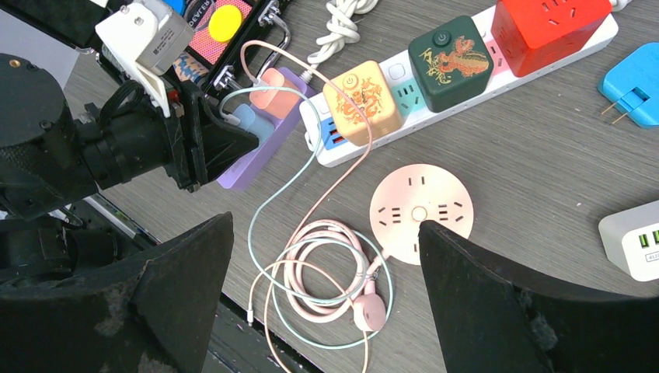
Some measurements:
**Rotating the picture 90 degrees counterclockwise, which would sit farther right, the blue adapter or the white USB charger?**
The white USB charger.

**To make the centring error on the white USB charger worse, should the camera be rotated right or left?**
Left.

**From the camera's view, is it untrue that the white power strip is not to the left of the blue adapter?**
Yes.

**Sharing only one half of the picture, right or left, which half would mostly show the blue adapter?**
Right.

**If a laser dot intended for the white USB charger fell on the round pink socket, would the dot be off to the left or right of where it should be?**
Left.

